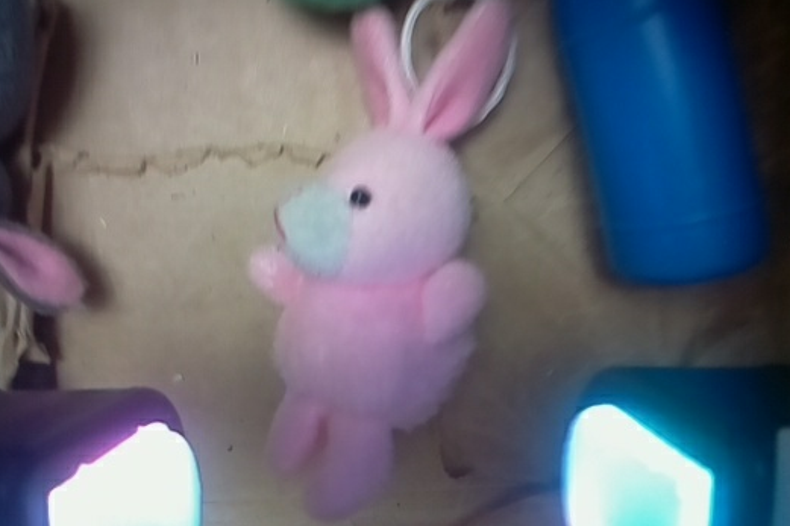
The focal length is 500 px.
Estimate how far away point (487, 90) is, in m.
0.112
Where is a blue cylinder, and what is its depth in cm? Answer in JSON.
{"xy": [643, 31], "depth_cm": 9.5}
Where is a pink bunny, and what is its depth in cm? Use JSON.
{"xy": [370, 282], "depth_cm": 9.8}
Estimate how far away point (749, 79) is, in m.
0.109
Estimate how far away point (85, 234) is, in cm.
12.9
